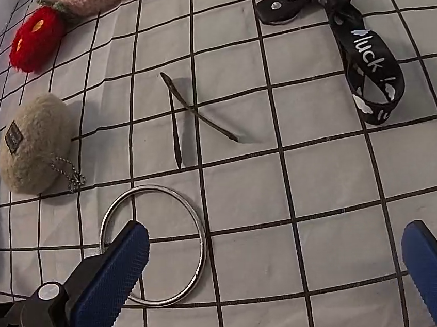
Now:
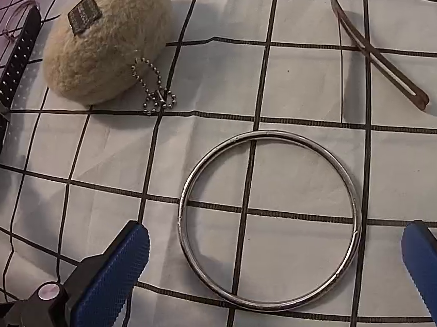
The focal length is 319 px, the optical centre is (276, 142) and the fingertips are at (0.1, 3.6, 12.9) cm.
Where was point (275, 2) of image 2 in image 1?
[132, 87]
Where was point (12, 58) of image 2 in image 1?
out of view
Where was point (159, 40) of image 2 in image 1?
[65, 140]
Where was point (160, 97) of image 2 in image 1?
[76, 179]
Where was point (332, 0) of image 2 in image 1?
[163, 77]
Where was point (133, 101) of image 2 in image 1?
[62, 185]
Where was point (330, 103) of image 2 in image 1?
[173, 156]
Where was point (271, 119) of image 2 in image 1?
[140, 178]
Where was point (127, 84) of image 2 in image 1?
[53, 175]
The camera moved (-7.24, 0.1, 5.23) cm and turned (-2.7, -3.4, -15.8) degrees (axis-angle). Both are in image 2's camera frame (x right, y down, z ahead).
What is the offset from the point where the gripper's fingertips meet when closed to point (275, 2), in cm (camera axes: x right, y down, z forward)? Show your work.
In image 1: (132, 87)
Lens distortion: too large to triangulate
Depth by eye ≈ 15.6 cm
Right of the camera ≈ 0.0 cm
Down from the camera ≈ -7.4 cm
Offset = (right, down, depth) − fingertips = (0.0, -7.4, 15.6) − (0.1, 3.6, 12.9) = (-0.1, -11.0, 2.7) cm
Would closing now pinch that exact spot? no
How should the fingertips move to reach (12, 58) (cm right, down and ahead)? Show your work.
In image 1: out of view, so can't triangulate
Depth by eye ≈ 15.9 cm
Right of the camera ≈ -18.4 cm
Down from the camera ≈ -5.9 cm
Offset = (right, down, depth) − fingertips = (-18.4, -5.9, 15.9) − (0.1, 3.6, 12.9) = (-18.5, -9.5, 3.0) cm
Would closing now pinch that exact spot? no
